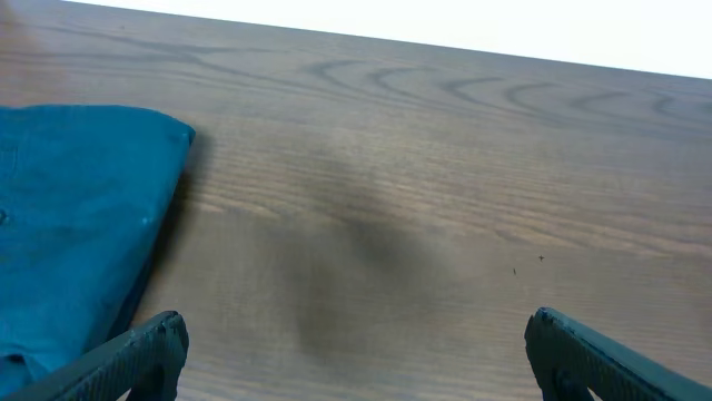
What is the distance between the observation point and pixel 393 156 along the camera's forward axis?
0.452 m

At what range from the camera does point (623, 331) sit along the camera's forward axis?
360 millimetres

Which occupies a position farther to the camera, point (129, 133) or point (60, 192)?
point (129, 133)

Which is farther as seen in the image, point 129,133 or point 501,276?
point 501,276

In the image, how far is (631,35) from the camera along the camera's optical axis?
0.547 meters

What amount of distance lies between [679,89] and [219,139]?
0.713 m

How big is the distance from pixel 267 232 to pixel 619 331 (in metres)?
0.372

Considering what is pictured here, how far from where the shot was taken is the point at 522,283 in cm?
37.7

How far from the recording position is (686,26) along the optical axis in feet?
1.749

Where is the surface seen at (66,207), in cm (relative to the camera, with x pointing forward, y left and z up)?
(29.0, 23.7, -0.5)

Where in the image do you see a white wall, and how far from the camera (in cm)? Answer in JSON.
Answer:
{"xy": [446, 22], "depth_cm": 55.2}

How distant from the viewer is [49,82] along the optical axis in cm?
46.8

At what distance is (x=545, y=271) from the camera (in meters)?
0.387

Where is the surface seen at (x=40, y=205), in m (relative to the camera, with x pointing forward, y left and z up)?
(0.290, 0.259, -0.003)

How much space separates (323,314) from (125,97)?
384 millimetres

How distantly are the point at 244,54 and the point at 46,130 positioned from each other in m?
0.282

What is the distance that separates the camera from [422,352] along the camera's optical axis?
332 mm

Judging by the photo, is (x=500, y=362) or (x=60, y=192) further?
(x=500, y=362)
